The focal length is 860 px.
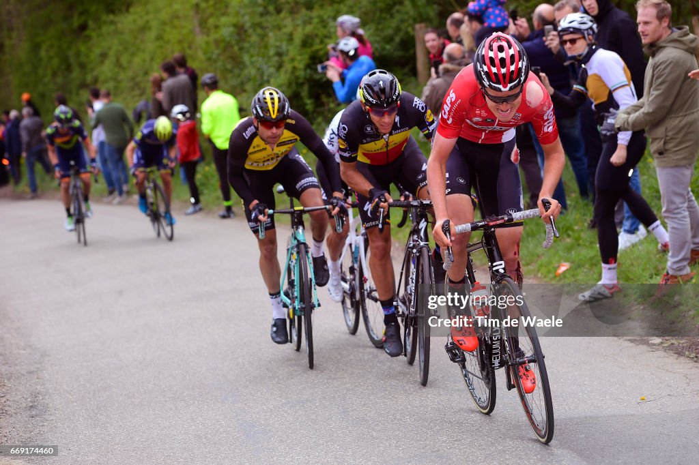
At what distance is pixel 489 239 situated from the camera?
5090mm

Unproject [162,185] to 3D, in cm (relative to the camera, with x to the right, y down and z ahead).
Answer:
(-316, -79, 1450)

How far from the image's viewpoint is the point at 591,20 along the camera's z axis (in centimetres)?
776

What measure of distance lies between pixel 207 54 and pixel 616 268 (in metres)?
14.9

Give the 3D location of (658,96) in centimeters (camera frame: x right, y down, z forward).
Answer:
(241, -106, 670)

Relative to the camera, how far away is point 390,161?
671 centimetres

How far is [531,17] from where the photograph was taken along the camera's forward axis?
14633mm

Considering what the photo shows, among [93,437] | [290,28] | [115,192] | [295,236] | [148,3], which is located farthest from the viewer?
[148,3]

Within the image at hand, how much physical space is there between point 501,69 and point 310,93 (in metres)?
13.1

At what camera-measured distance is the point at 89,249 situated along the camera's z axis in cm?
1381

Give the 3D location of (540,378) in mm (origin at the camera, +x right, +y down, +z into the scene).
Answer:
(998, 762, 4496)

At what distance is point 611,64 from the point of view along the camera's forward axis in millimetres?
7422

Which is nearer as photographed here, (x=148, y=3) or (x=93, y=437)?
(x=93, y=437)

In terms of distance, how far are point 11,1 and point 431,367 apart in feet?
98.7

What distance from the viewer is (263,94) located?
6594 mm

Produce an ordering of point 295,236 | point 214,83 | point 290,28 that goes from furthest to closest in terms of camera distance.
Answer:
1. point 290,28
2. point 214,83
3. point 295,236

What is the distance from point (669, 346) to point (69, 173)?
11017 mm

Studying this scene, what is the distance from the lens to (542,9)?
32.8 feet

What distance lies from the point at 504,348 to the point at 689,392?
1.29 meters

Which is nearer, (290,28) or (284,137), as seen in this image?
(284,137)

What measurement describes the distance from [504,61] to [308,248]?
2724 millimetres

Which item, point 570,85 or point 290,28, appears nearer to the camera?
point 570,85

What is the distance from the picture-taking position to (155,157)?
14.1 m
